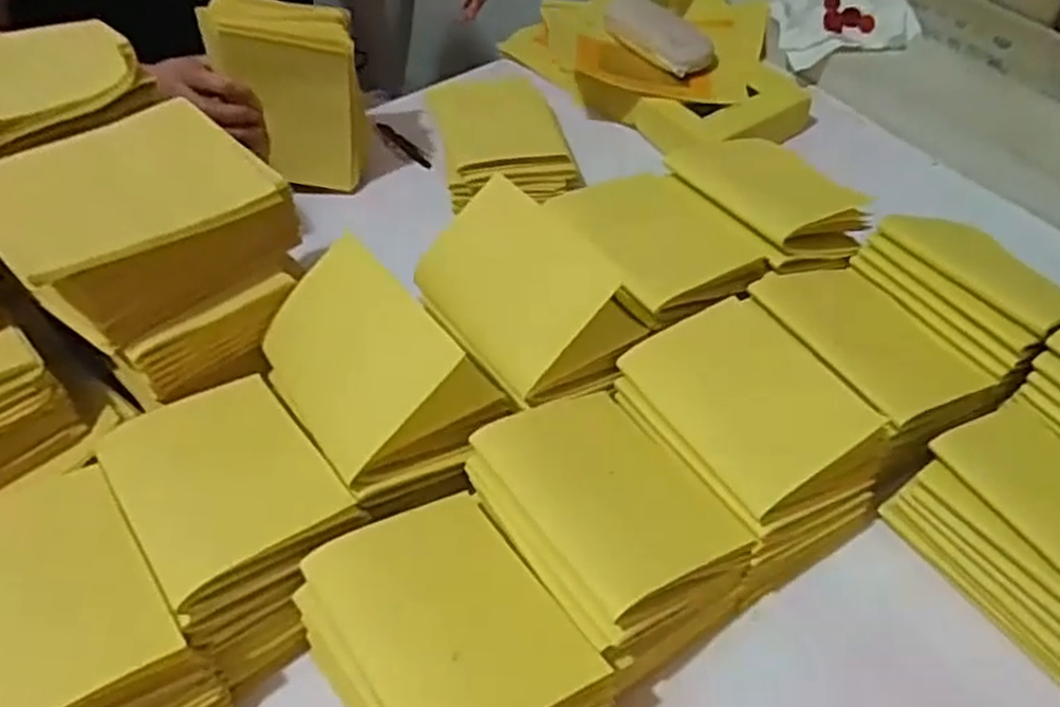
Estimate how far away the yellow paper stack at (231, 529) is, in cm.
53.6
